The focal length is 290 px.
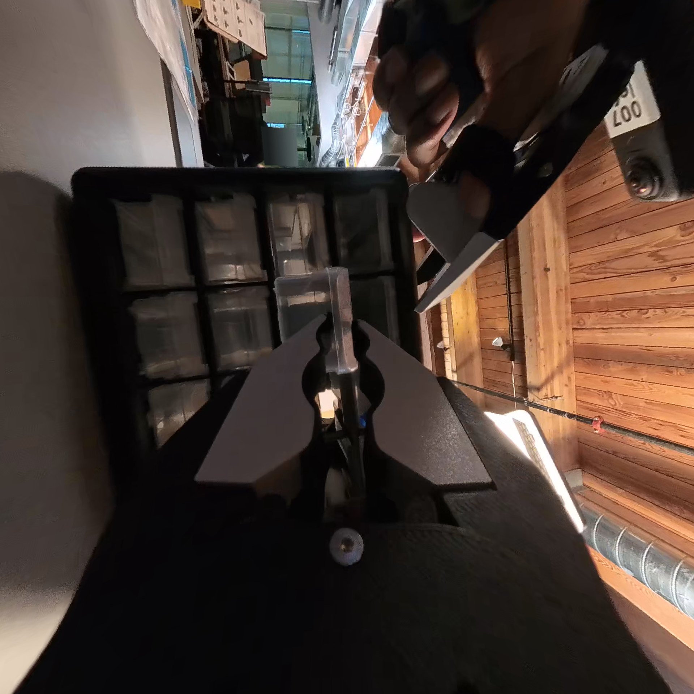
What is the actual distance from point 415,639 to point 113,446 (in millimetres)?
209

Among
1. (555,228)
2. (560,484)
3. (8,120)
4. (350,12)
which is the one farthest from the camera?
(350,12)

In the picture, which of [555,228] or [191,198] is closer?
[191,198]

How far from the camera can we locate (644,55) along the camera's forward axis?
143 millimetres

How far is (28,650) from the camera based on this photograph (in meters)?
0.114

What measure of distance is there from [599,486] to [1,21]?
355.3 centimetres

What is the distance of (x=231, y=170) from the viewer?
18.2cm

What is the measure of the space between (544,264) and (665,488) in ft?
6.007

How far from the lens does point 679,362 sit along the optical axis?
1887 millimetres

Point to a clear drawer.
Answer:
[300, 300]

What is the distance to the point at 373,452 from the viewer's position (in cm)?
7.2

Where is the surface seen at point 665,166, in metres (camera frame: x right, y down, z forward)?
(0.179, -0.101, 0.164)

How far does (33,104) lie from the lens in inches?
6.07

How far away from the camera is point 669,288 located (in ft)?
6.203

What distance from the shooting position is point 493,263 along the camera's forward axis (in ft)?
11.252

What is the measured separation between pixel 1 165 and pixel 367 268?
19.1cm

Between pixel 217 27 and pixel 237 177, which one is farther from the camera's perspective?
pixel 217 27

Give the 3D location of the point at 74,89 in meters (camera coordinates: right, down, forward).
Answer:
(-0.179, -0.169, 0.191)
